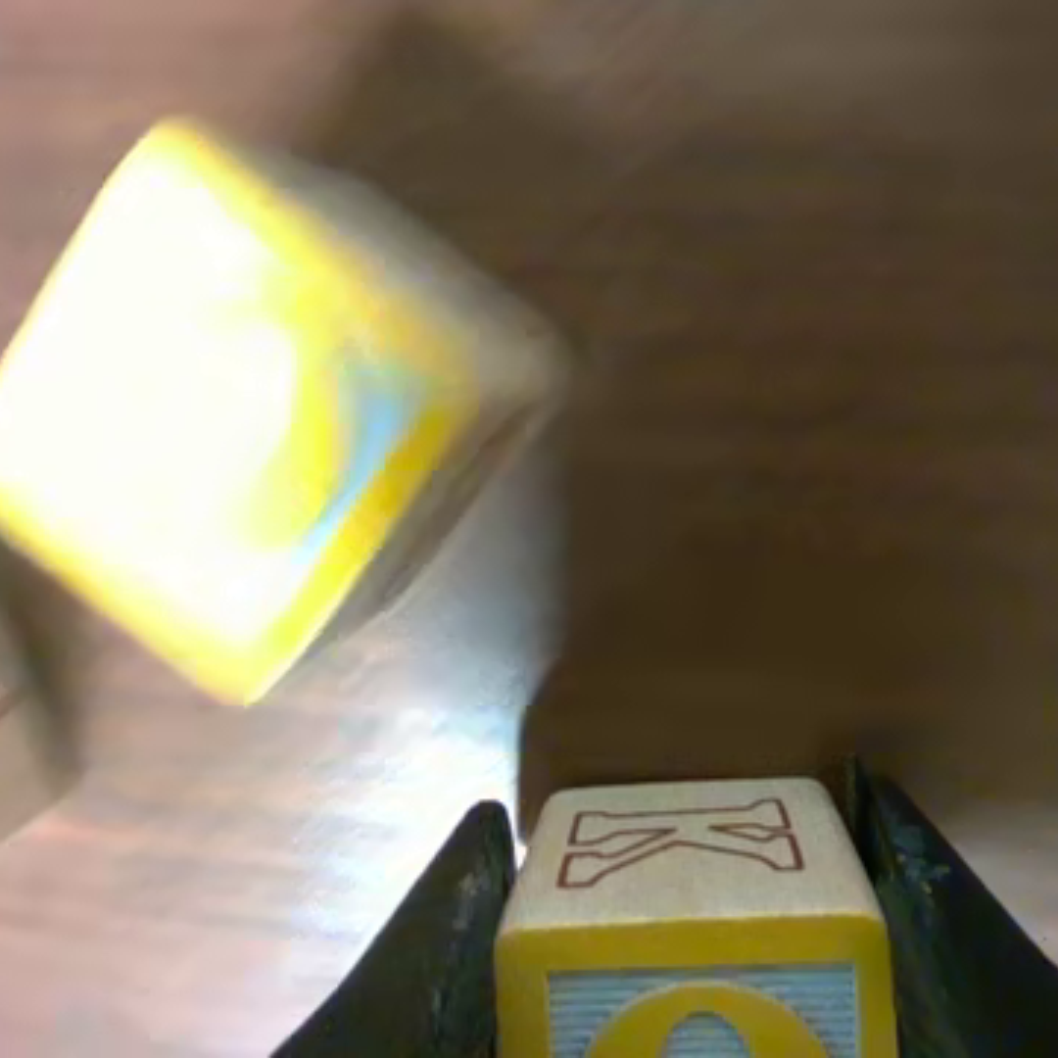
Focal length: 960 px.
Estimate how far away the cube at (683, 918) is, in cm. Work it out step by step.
Physical size: about 2.8 cm
Edges: (504, 918), (880, 918)
Size in the image = 880 - 504 = 376 px
Distance = focal length * physical size / size in the image = 960 * 2.8 / 376 = 7.1 cm
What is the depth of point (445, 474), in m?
0.070
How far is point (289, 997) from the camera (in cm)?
10.8
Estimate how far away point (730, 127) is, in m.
0.086
